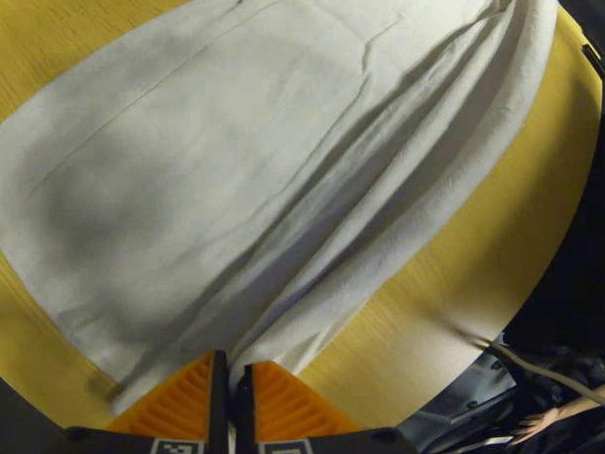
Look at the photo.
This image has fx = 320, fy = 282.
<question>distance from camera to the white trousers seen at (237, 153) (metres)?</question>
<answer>Roughly 0.166 metres</answer>
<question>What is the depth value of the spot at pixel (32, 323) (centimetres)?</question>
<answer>Roughly 13.6 centimetres</answer>
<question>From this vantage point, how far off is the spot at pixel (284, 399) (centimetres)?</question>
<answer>Roughly 9.3 centimetres</answer>
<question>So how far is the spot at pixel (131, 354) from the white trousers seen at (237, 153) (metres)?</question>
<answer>Roughly 0.148 metres</answer>
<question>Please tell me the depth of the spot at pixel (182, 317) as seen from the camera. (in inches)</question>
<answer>Roughly 6.4 inches</answer>
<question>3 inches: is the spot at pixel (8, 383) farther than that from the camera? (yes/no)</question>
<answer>Yes</answer>
